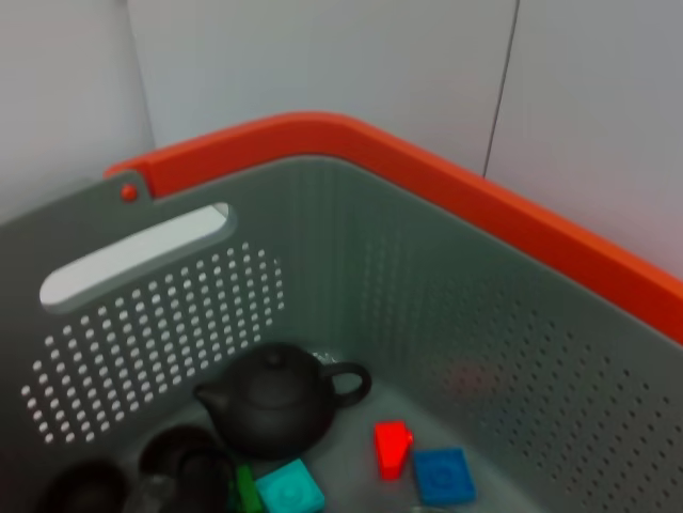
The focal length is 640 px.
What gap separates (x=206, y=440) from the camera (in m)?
0.400

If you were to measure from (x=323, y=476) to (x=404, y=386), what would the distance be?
82mm

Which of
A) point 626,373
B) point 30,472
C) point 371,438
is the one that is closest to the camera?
point 626,373

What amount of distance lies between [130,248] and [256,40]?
0.220 m

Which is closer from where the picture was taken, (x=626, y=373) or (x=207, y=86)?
(x=626, y=373)

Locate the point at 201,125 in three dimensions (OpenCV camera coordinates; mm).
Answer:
(-137, -124, 604)

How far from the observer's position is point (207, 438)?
0.403 meters

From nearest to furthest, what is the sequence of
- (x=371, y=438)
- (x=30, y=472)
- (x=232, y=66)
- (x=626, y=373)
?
(x=626, y=373)
(x=30, y=472)
(x=371, y=438)
(x=232, y=66)

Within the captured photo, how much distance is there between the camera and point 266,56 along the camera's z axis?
47.3cm

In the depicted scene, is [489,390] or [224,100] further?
[224,100]

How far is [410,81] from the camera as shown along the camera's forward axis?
0.381 m

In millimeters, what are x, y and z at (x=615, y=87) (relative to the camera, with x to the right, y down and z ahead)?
(119, -76, 291)

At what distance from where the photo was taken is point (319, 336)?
0.477 m

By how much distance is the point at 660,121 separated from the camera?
0.924ft

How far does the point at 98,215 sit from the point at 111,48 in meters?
0.345

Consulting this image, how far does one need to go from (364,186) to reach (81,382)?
195 mm

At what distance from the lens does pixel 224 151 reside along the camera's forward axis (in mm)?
358

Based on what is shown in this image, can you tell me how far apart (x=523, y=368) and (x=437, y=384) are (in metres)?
0.079

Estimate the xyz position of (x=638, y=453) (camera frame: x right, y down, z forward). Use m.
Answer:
(0.141, 0.095, 0.317)

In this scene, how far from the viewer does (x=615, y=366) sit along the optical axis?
12.03 inches

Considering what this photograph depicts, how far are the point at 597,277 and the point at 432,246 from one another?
95 mm

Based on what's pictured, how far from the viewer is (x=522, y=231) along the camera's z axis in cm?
31.4

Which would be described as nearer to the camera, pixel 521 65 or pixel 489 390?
pixel 521 65
